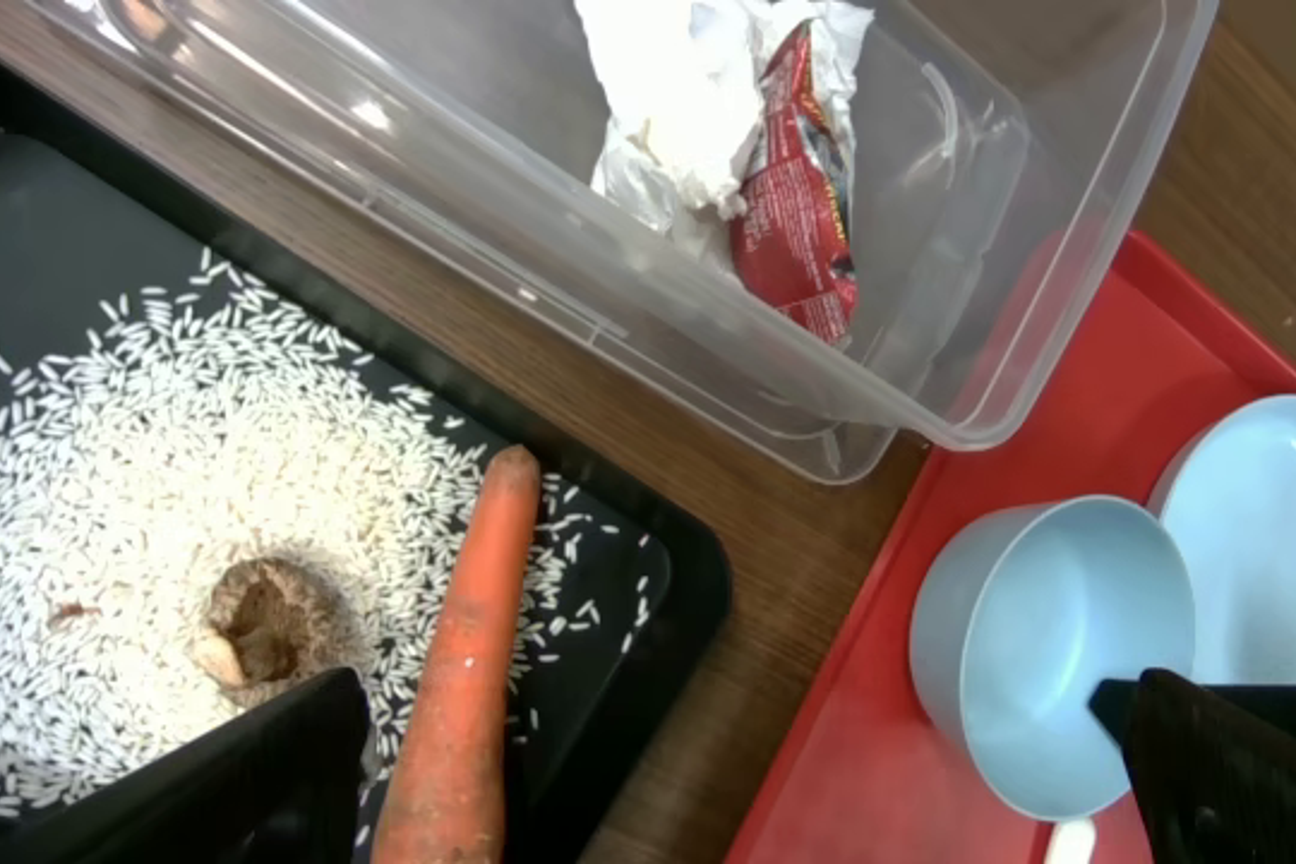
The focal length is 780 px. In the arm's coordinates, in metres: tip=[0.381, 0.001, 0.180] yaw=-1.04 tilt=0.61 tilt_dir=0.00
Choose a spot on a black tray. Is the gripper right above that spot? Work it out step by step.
Black tray: at (138, 219)
Where the gripper would land: (569, 560)
Gap right in the image ≈ -0.132 m
Gap up in the image ≈ 0.104 m
Image right, in the arm's axes = (cos(yaw), sin(yaw)) = (cos(-1.04), sin(-1.04)) = (0.506, -0.862)
Image up, in the arm's axes = (-sin(yaw), cos(yaw)) = (0.862, 0.506)
Move = gap right * image right + gap up * image up = -0.132 * (0.506, -0.862) + 0.104 * (0.862, 0.506) = (0.023, 0.166) m
Goal = tip + move = (0.381, 0.001) + (0.023, 0.166) = (0.404, 0.167) m
Length of the move = sqrt(0.023^2 + 0.166^2) = 0.168 m
Lined up (within 0.02 m)? 0.168 >= 0.02, so no
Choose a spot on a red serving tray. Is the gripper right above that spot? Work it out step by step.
Red serving tray: at (874, 795)
Where the gripper would land: (569, 560)
Gap right in the image ≈ 0.122 m
Gap up in the image ≈ -0.097 m
Image right, in the arm's axes = (cos(yaw), sin(yaw)) = (cos(-1.04), sin(-1.04)) = (0.506, -0.862)
Image up, in the arm's axes = (-sin(yaw), cos(yaw)) = (0.862, 0.506)
Move = gap right * image right + gap up * image up = 0.122 * (0.506, -0.862) + (-0.097) * (0.862, 0.506) = (-0.022, -0.154) m
Goal = tip + move = (0.381, 0.001) + (-0.022, -0.154) = (0.359, -0.153) m
Length of the move = sqrt((-0.022)^2 + (-0.154)^2) = 0.156 m
Lined up (within 0.02 m)? 0.156 >= 0.02, so no
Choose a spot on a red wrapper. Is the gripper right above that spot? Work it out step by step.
Red wrapper: at (793, 262)
Where the gripper would land: (569, 560)
Gap right in the image ≈ 0.062 m
Gap up in the image ≈ 0.098 m
Image right, in the arm's axes = (cos(yaw), sin(yaw)) = (cos(-1.04), sin(-1.04)) = (0.506, -0.862)
Image up, in the arm's axes = (-sin(yaw), cos(yaw)) = (0.862, 0.506)
Move = gap right * image right + gap up * image up = 0.062 * (0.506, -0.862) + 0.098 * (0.862, 0.506) = (0.116, -0.004) m
Goal = tip + move = (0.381, 0.001) + (0.116, -0.004) = (0.497, -0.003) m
Length of the move = sqrt(0.116^2 + (-0.004)^2) = 0.116 m
Lined up (within 0.02 m)? 0.116 >= 0.02, so no
